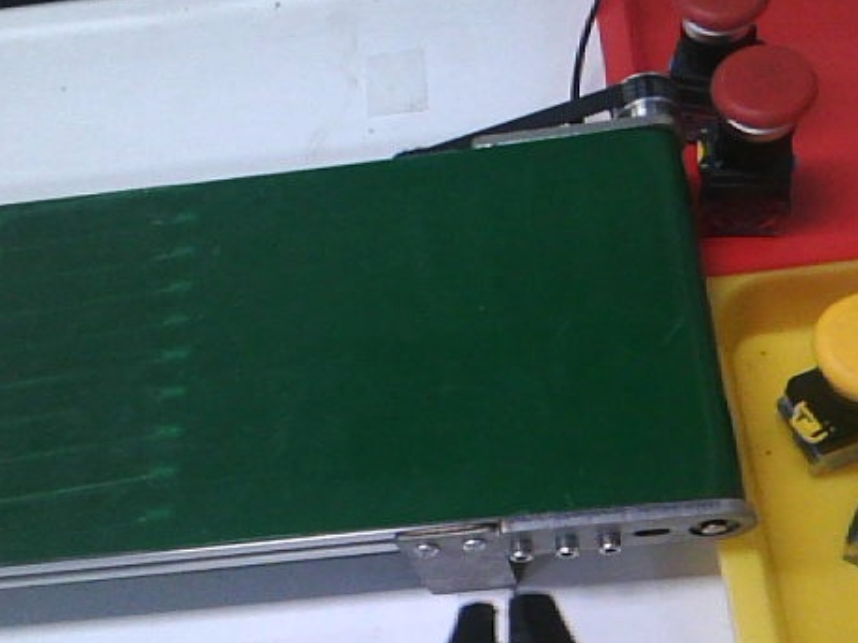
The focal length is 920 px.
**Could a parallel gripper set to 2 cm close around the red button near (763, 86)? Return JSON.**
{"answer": false}

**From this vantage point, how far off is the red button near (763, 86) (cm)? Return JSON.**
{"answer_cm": 33.4}

